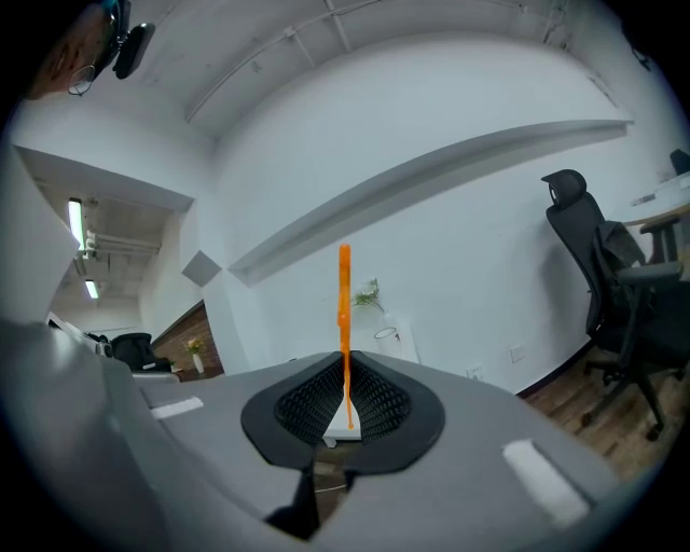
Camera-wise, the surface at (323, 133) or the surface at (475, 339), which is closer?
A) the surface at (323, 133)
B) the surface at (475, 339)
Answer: B
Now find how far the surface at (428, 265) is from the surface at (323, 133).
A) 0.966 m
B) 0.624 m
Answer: A
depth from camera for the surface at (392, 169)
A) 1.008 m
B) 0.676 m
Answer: B
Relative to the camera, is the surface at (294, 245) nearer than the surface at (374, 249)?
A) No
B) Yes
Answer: A
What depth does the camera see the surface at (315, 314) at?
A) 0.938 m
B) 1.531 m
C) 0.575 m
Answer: A
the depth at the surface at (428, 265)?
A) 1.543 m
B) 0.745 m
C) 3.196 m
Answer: B
